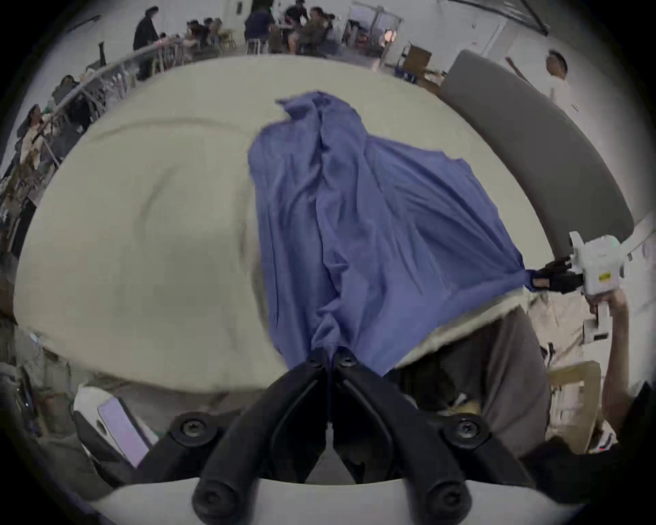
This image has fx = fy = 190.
**Question:** Camera-to-pixel x=420, y=112 range (centimetres)? Round it. Tell me briefly.
**Answer:** Looking through the camera, pixel x=420, y=112 is about 54 centimeters away.

**Question:** Is distance camera to pixel x=356, y=93 smaller than 32 centimeters?
**Answer:** no

**Question:** Guess how far pixel x=467, y=144 is from the lens. I need it in centimetres. Round it. Tell me briefly.
**Answer:** The depth of pixel x=467, y=144 is 54 centimeters.

